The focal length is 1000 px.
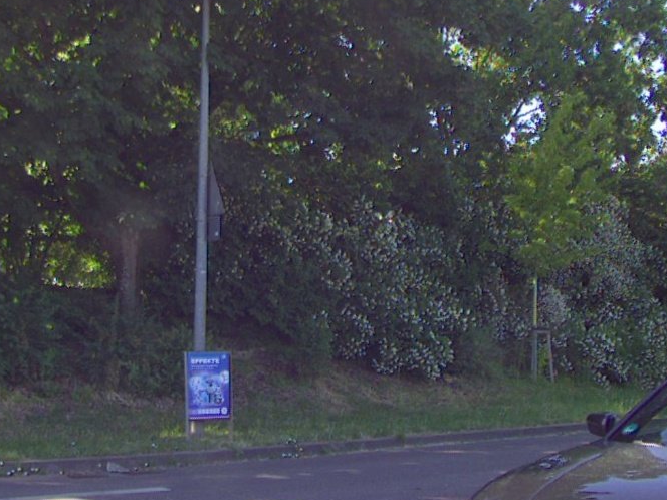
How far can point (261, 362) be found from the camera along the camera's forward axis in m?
18.4

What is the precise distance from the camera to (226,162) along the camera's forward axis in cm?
1466

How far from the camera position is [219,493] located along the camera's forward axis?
958cm

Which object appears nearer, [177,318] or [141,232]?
[141,232]

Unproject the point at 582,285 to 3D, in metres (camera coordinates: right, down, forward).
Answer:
(6.40, 0.95, 27.01)

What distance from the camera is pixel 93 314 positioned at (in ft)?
51.3

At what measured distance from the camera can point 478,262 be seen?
83.7ft

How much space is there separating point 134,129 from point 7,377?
4200 millimetres

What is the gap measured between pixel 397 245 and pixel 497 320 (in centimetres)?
488

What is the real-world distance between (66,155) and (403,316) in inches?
350

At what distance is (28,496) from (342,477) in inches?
136

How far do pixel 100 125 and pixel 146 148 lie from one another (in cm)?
135

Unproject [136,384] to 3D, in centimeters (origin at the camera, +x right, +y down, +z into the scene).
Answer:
(-315, 204, 1550)

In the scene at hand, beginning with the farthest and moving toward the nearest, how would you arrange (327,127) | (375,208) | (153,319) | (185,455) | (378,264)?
(375,208) > (378,264) > (153,319) > (327,127) > (185,455)

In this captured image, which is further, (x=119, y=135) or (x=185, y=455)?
(x=119, y=135)

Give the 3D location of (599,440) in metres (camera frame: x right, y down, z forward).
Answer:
(1.40, 0.98, 5.45)

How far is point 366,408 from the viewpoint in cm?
1757

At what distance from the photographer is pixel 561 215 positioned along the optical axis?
2240 cm

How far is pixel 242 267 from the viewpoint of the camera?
19533mm

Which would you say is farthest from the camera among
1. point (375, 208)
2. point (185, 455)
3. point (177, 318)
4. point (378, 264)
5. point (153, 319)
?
point (375, 208)

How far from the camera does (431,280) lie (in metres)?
22.5

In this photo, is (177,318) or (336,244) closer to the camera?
(177,318)

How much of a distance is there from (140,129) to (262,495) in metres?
7.83
